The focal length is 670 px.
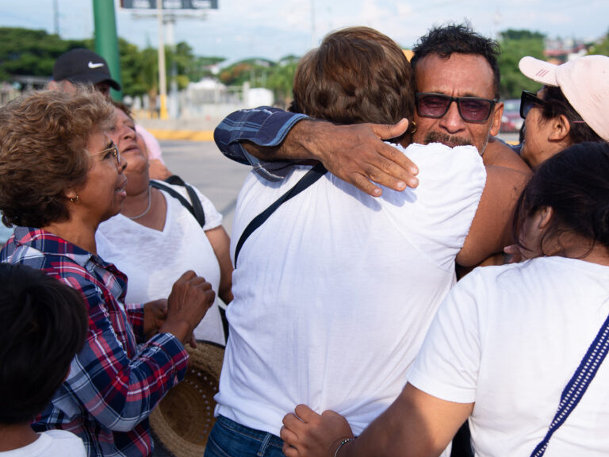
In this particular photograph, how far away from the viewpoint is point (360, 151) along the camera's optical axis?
1417mm

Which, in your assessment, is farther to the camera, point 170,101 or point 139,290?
point 170,101

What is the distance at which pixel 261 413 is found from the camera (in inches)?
64.2

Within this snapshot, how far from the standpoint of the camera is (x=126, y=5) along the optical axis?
4496 cm

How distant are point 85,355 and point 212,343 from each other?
756mm

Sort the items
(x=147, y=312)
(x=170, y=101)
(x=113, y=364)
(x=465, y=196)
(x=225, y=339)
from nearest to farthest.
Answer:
1. (x=465, y=196)
2. (x=113, y=364)
3. (x=147, y=312)
4. (x=225, y=339)
5. (x=170, y=101)

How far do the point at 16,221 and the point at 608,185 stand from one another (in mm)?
1640

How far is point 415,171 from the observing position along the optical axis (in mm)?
1406

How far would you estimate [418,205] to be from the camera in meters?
1.46

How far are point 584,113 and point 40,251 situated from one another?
1.61 metres

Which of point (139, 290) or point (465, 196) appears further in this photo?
point (139, 290)

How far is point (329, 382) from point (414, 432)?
0.92 ft

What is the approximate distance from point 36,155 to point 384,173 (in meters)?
1.09

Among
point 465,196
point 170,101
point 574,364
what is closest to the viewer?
point 574,364

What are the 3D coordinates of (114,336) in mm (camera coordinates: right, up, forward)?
(-513, -293, 1851)

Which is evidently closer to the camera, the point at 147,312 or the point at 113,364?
the point at 113,364

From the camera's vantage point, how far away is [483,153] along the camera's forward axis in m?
2.10

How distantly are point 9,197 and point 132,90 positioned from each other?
51.2 m

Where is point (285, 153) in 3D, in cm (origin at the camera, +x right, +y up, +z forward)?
(-5, 18, 159)

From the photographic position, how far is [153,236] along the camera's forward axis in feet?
9.19

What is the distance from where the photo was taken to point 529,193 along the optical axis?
4.65 ft

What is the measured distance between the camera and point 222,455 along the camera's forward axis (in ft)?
5.53

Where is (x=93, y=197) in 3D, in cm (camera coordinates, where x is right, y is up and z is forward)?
(-65, 10, 210)
